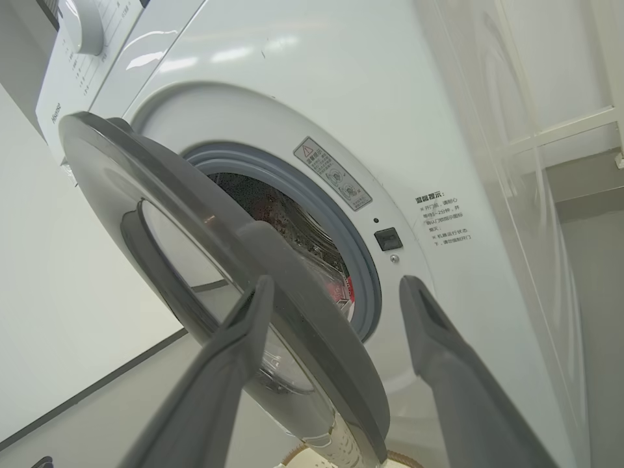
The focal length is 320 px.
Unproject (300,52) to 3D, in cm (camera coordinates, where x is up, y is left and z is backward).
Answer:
(12.2, 0.7, -21.3)

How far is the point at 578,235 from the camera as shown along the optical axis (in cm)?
64.5

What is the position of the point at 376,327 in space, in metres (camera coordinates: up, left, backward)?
(-0.109, -0.076, -0.366)

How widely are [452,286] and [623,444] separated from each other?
37.7cm

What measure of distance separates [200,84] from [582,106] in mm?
798

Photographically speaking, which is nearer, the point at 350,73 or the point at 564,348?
the point at 350,73

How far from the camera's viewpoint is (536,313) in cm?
24.9

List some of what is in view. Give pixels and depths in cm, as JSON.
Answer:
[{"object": "white railing", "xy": [620, 104], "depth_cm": 59.7}, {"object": "white washing machine", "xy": [334, 78], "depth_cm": 20.9}, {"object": "door", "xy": [184, 195], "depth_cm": 16.2}]

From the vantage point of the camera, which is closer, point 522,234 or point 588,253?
point 522,234

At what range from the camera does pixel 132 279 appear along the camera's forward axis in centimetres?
147.5

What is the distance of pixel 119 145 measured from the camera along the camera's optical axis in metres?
0.176

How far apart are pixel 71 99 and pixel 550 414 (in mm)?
616

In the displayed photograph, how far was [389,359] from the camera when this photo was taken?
1.249 ft

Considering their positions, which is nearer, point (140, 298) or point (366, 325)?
point (366, 325)

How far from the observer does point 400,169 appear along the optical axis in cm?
22.0

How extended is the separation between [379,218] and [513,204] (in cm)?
10.9

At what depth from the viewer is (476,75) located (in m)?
0.235

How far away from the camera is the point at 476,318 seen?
256mm
